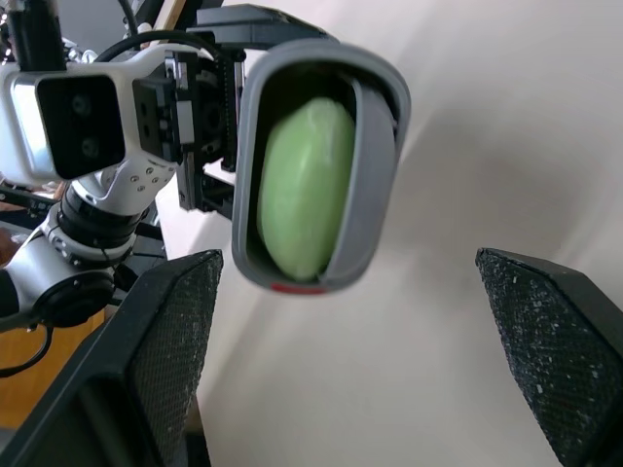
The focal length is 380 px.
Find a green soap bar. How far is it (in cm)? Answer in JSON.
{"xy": [308, 161], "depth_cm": 8.5}
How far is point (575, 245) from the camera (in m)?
0.121
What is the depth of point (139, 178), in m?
0.265
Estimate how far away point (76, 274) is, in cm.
32.5
